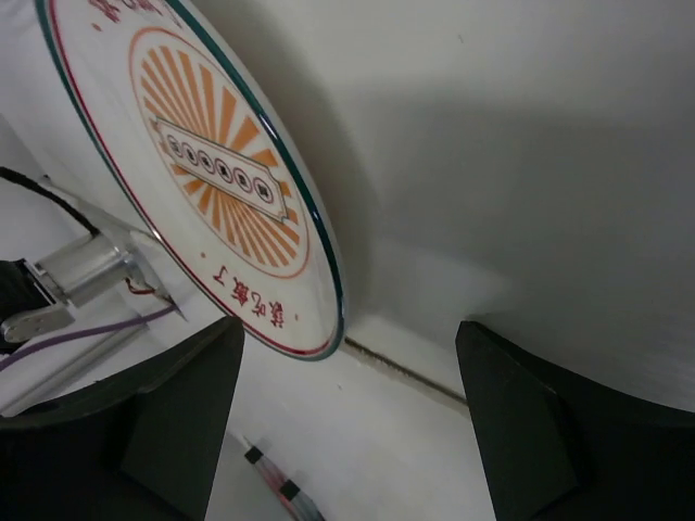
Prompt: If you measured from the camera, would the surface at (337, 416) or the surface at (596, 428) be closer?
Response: surface at (596, 428)

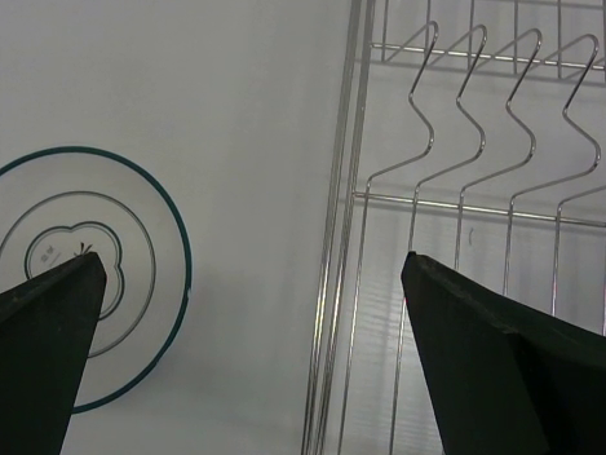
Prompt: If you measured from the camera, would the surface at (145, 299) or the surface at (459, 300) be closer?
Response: surface at (459, 300)

